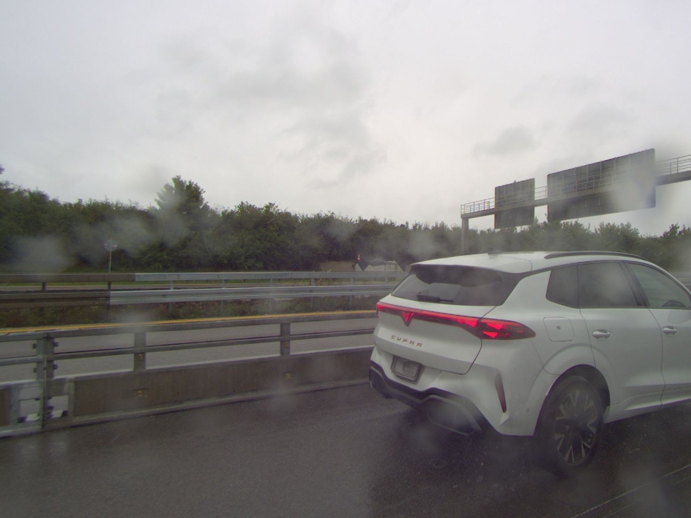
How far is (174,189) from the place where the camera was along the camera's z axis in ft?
121

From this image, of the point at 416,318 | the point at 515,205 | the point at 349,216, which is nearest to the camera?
the point at 416,318

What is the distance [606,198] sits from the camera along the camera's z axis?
3455cm

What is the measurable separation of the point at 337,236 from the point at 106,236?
65.1 feet

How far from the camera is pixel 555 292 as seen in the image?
9.79 feet

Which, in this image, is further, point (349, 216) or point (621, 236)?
point (621, 236)

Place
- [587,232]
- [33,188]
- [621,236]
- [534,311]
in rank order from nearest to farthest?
[534,311], [33,188], [587,232], [621,236]

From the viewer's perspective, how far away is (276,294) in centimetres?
1268

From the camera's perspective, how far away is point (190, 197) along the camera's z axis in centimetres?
3685

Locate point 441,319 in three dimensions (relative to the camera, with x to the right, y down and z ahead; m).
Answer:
(0.60, 0.37, 2.72)

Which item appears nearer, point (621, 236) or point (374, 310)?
point (374, 310)

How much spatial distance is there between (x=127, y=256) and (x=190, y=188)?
7.41 m

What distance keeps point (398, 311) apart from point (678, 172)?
34839mm

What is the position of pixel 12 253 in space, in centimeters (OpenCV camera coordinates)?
(-2242, -36, 3096)

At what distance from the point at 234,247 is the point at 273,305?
25.0m

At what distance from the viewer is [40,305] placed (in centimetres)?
1018

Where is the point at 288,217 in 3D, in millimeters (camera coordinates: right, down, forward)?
(-5516, -3850, 42887)

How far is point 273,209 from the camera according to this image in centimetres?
4139

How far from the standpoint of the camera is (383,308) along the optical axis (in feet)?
8.75

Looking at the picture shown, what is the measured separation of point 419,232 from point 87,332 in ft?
136

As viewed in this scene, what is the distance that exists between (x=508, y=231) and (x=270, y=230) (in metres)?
31.5

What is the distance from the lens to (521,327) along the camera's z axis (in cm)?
285

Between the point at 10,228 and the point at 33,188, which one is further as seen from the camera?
the point at 33,188
